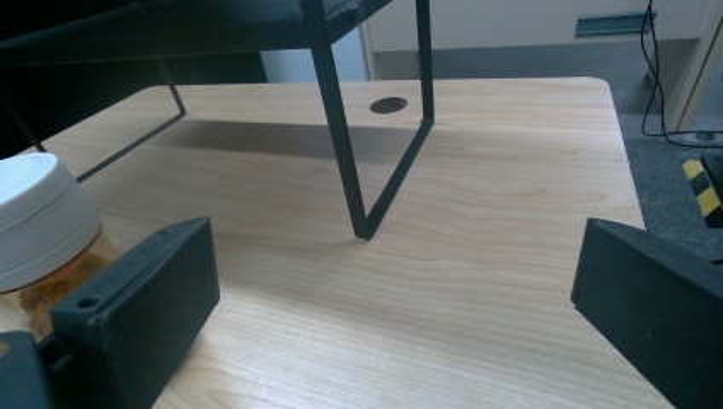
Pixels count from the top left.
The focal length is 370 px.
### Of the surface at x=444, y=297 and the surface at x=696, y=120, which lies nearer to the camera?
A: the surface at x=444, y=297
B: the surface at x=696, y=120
A

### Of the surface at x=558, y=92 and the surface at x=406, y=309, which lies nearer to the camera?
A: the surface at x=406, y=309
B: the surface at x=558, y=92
A

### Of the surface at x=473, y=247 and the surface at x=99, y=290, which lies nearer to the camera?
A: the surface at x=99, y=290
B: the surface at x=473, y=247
A

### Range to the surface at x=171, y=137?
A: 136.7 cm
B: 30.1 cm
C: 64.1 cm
C

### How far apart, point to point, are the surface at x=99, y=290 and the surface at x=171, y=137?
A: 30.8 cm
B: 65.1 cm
B

